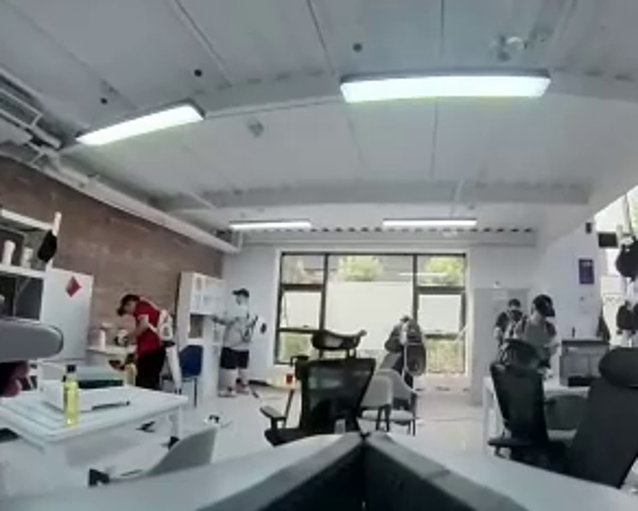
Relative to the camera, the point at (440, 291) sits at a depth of 4.38 m.
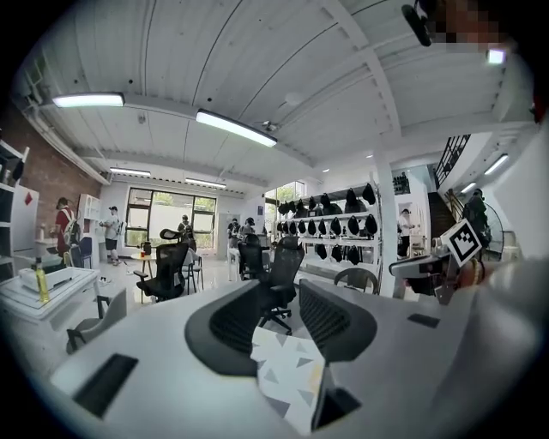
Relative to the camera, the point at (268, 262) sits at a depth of 2.43 m.
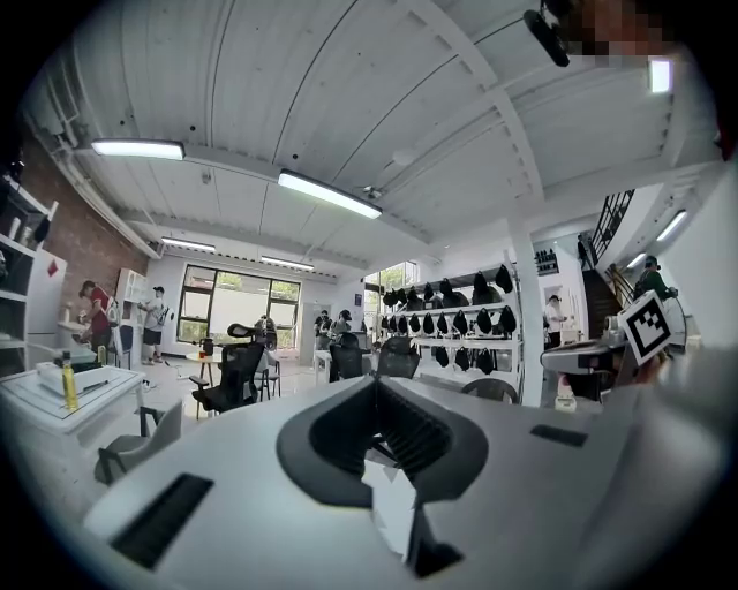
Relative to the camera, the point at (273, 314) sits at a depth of 4.11 m.
